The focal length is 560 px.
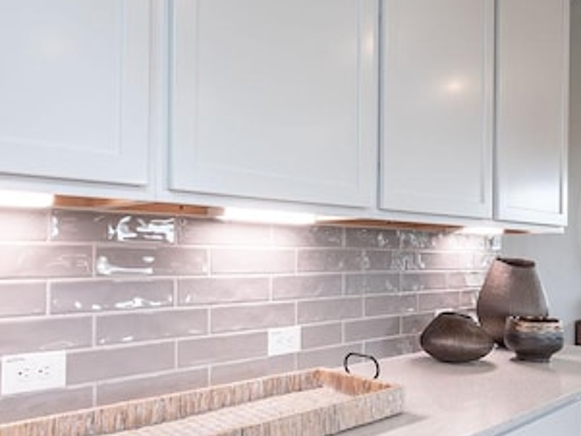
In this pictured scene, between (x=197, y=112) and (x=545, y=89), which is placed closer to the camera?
(x=197, y=112)

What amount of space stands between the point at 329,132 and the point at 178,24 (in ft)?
1.42

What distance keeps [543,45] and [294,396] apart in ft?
5.30

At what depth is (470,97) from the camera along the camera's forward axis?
1.79 metres

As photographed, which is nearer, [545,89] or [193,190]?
[193,190]

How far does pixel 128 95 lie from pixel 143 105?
1.2 inches

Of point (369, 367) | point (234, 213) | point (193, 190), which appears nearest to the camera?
point (193, 190)

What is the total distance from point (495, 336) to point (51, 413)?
5.03 ft

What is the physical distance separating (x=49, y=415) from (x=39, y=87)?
2.12ft

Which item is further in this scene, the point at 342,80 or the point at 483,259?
the point at 483,259

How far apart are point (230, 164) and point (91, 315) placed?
45 centimetres

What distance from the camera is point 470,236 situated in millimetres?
2311

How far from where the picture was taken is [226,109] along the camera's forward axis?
1167mm

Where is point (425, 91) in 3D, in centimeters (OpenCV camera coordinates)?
(39, -36, 164)

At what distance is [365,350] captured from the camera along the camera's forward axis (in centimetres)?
185

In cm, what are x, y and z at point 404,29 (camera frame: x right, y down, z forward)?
(32, -51, 158)

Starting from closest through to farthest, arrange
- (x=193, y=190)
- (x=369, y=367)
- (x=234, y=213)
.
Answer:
(x=193, y=190) → (x=234, y=213) → (x=369, y=367)

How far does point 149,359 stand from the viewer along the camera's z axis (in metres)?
1.33

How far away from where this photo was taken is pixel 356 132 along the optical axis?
1.43m

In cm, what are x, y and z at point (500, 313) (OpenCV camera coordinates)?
(79, 36, 205)

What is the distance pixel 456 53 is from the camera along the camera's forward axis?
1.74m

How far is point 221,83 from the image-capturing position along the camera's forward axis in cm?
116

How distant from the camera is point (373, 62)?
1490 mm
